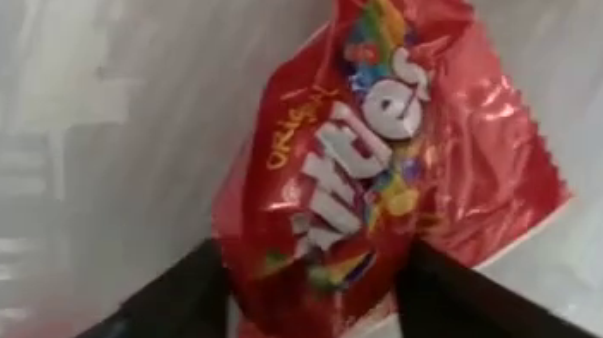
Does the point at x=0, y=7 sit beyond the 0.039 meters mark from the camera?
yes

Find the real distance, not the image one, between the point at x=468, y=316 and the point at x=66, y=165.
The distance is about 7.4 centimeters.

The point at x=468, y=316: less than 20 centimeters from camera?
yes

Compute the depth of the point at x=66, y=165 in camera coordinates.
Maybe 10.1 centimeters.

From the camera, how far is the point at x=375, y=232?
9.3 centimeters or so.

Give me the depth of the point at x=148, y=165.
About 10.4 centimeters from the camera.

